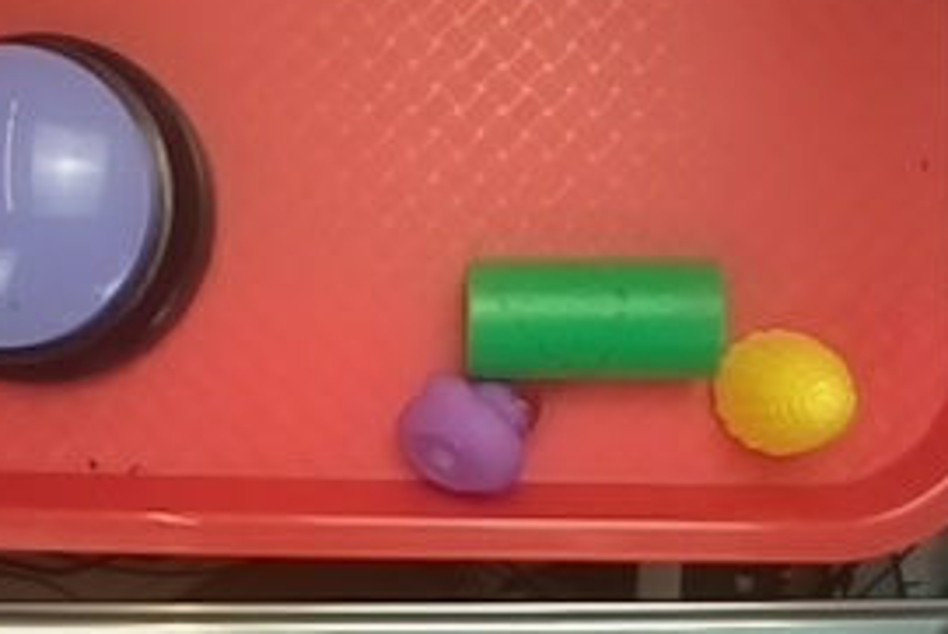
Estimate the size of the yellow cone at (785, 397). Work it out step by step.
Physical size ≈ 3.1 cm
Edges: (785, 331), (785, 457)
Size in pixels = 457 − 331 = 126 px
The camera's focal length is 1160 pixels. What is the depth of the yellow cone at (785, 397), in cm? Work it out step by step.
Distance from the camera = focal length × physical size / size in pixels = 1160 × 3.1 / 126 = 28.5 cm
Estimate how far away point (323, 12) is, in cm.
30.1
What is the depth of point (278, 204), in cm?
30.0
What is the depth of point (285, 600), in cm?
29.1
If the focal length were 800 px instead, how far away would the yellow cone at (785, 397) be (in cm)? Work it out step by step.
Distance from the camera = focal length × physical size / size in pixels = 800 × 3.1 / 126 = 19.7 cm
